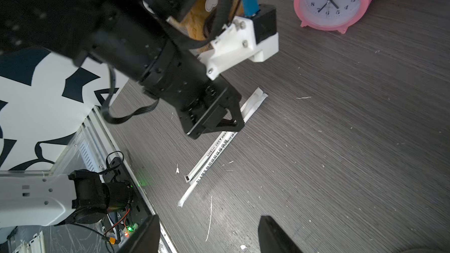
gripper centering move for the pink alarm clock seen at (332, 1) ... Right: 18.3cm, up: 13.3cm.
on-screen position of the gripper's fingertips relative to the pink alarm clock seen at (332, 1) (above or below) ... Below.
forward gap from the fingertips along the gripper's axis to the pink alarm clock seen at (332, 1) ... 25.2cm.
